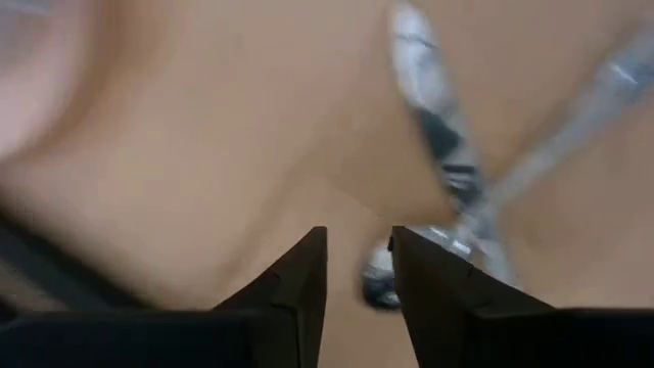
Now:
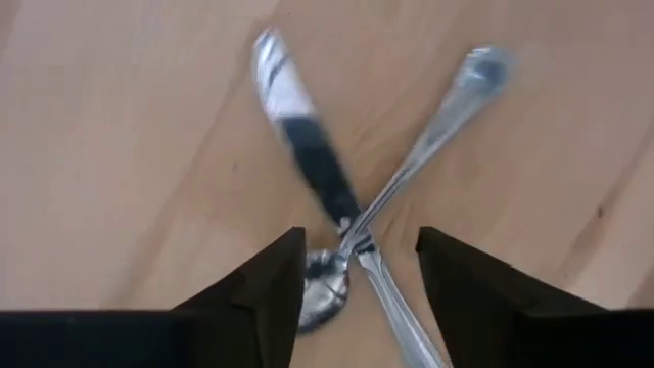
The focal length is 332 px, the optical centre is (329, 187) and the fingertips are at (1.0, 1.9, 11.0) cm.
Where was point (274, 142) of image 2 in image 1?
[402, 113]
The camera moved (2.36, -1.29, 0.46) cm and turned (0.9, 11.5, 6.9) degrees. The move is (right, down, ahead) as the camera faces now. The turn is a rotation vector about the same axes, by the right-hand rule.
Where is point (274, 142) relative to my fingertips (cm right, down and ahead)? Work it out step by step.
Same point in image 1: (402, 113)
Lens distortion: small
Corrected for the turn = (402, 113) rotated by (-0.9, -11.5, -6.9) degrees = (325, 116)
Disparity in x = 325 - 274 = 51 px
Pixels from centre = 325 - 329 = -4 px
Depth = (focal length * move right - pixels from centre * move ahead) / disparity = (332 * 2.36 - (-4) * 0.46) / 51 = (783.52 - (-1.84)) / 51 = 785.36 / 51 = 15.4 cm
Right of the camera = (x - centre x) * depth / focal length = (274 - 329) * 15.4 / 332 = -2.6 cm
Down from the camera = (y - centre y) * depth / focal length = (142 - 187) * 15.4 / 332 = -2.1 cm
Offset = (right, down, depth) - fingertips = (-2.6, -2.1, 15.4) - (1.0, 1.9, 11.0) = (-3.6, -4.0, 4.4) cm
Between the fingers? no
